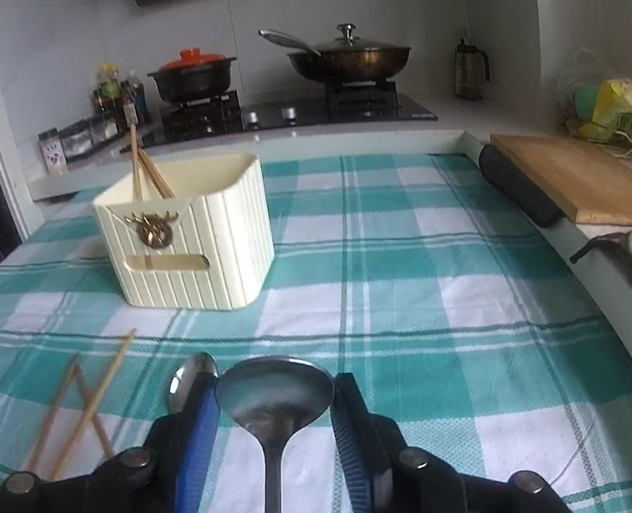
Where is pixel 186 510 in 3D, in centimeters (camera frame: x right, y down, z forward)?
(-2.6, 5.4, 6.7)

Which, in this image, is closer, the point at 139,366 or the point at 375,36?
the point at 139,366

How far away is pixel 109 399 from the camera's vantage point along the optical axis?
11.36 inches

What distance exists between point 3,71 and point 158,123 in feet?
1.932

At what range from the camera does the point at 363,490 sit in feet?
0.240

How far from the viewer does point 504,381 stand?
0.914 feet

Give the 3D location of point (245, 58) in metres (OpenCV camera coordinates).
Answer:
(-0.219, -0.667, 1.188)

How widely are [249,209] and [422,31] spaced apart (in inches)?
43.46

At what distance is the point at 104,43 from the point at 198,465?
1.524 m

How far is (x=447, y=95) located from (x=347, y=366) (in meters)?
1.115

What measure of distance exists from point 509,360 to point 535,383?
3.2 centimetres

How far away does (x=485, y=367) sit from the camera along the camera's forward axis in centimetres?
29.3

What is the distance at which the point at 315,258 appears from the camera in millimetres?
463

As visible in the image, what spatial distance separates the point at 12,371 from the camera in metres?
0.316

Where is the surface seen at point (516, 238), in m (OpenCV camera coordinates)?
(0.261, -0.026, 0.464)

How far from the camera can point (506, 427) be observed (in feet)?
0.793

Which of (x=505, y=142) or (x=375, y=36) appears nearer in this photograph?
(x=505, y=142)

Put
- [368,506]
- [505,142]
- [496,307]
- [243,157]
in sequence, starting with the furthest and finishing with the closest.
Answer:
1. [505,142]
2. [243,157]
3. [496,307]
4. [368,506]

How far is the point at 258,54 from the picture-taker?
118.1 cm

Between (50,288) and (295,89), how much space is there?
40.81 inches

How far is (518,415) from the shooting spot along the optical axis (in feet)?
0.815

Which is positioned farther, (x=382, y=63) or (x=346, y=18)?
(x=346, y=18)

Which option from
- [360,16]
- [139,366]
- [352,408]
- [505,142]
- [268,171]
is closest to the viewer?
[352,408]
